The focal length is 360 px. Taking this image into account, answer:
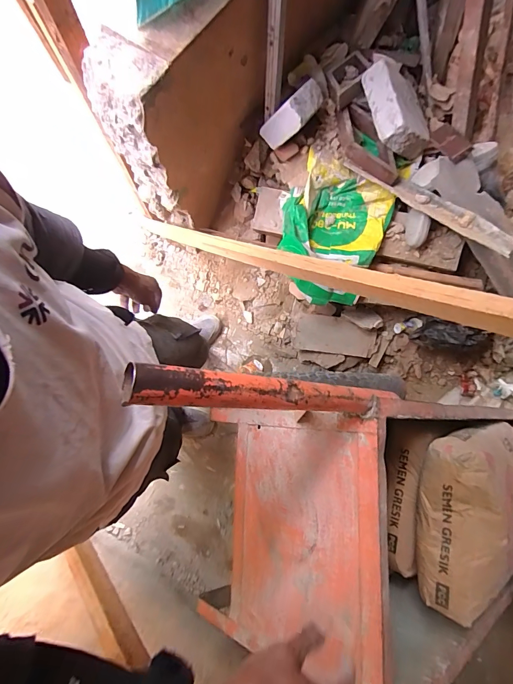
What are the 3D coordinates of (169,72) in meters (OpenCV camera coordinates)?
(-0.181, -0.560, 0.738)

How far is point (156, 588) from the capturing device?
1184 millimetres

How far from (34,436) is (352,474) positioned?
1.615 feet

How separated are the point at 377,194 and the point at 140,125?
0.711 metres

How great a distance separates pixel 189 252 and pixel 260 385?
118.0 centimetres

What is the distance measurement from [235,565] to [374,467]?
408 millimetres

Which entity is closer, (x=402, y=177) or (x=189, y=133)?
(x=189, y=133)

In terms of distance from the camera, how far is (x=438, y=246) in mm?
1105

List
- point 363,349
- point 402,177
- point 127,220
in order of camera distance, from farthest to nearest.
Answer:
point 127,220, point 363,349, point 402,177

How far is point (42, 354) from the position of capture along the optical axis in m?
0.281

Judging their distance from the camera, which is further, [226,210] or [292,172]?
[226,210]

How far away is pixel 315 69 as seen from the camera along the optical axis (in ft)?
3.619

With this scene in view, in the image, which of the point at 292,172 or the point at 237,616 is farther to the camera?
the point at 292,172

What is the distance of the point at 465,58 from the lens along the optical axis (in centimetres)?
87.3

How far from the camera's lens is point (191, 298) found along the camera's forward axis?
4.931 ft

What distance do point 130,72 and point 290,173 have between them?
22.10 inches

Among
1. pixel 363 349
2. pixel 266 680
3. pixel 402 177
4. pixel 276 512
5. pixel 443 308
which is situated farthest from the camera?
pixel 363 349

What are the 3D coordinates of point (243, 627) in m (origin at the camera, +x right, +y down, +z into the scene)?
(-0.026, 0.562, 0.700)

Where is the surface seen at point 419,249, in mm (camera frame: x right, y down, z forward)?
(517, -295, 1127)

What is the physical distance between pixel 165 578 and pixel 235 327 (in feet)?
3.212

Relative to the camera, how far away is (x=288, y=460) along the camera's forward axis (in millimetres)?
694

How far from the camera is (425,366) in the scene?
4.711 feet

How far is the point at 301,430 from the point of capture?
0.683 meters
